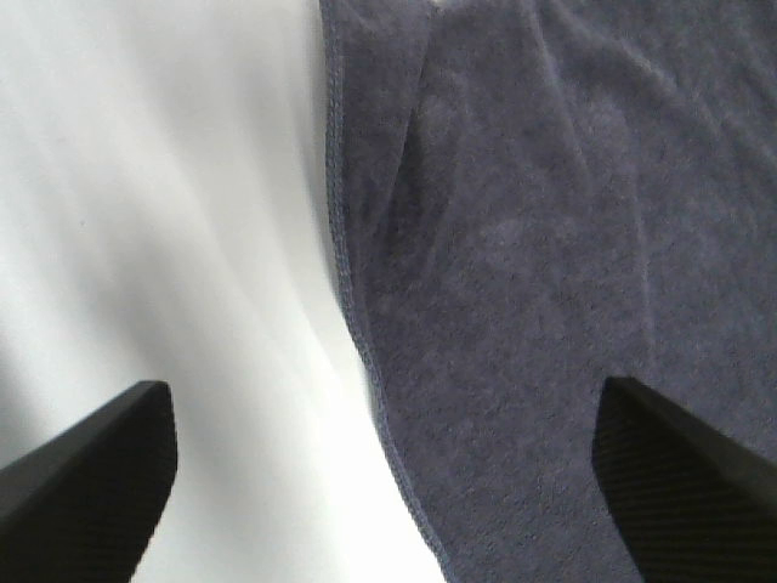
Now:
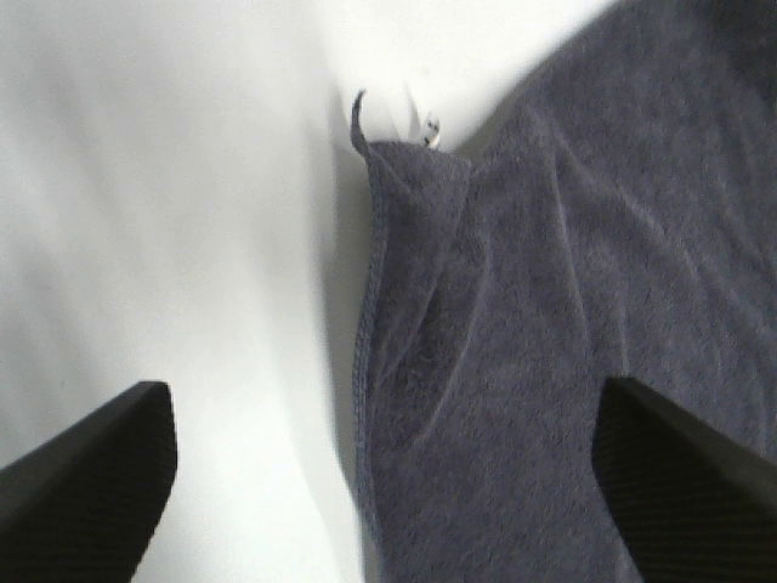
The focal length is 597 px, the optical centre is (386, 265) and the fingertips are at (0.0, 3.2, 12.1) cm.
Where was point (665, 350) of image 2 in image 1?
[687, 210]
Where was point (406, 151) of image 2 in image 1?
out of view
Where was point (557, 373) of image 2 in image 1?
[562, 230]
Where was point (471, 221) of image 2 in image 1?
[442, 62]
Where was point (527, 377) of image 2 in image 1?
[528, 233]
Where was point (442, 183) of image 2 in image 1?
[401, 16]
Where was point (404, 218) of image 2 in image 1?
[360, 47]
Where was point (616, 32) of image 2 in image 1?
out of view
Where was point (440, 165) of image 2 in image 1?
[399, 2]
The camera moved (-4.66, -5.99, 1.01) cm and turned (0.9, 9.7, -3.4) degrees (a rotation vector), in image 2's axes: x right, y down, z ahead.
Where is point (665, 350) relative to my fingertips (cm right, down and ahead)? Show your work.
In image 1: (687, 210)
Lens distortion: small
With the camera's turn undone = (687, 210) rotated by (-0.9, -9.7, 3.4) degrees = (571, 237)
Shift in y = 237 - 350 = -113 px
Pixels from centre = 237 - 265 = -28 px
Depth = (focal length * move down - pixels from centre * move ahead) / shift = (597 * (-5.99) - (-28) * 1.01) / (-113) = (-3576.03 - (-28.28)) / (-113) = -3547.75 / (-113) = 31.4 cm
Right of the camera ≈ 14.5 cm
Down from the camera ≈ 4.4 cm
Offset = (right, down, depth) - fingertips = (14.5, 4.4, 31.4) - (0.0, 3.2, 12.1) = (14.5, 1.2, 19.3) cm
Between the fingers? no
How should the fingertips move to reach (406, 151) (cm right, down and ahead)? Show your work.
In image 1: out of view, so can't triangulate
Depth ≈ 21.1 cm
Right of the camera = (x - centre x) * depth / focal length = (406 - 386) * 21.1 / 597 = 0.7 cm
Down from the camera = (y - centre y) * depth / focal length = (151 - 265) * 21.1 / 597 = -4.0 cm
Offset = (right, down, depth) - fingertips = (0.7, -4.0, 21.1) - (0.0, 3.2, 12.1) = (0.7, -7.2, 9.0) cm
Between the fingers? no
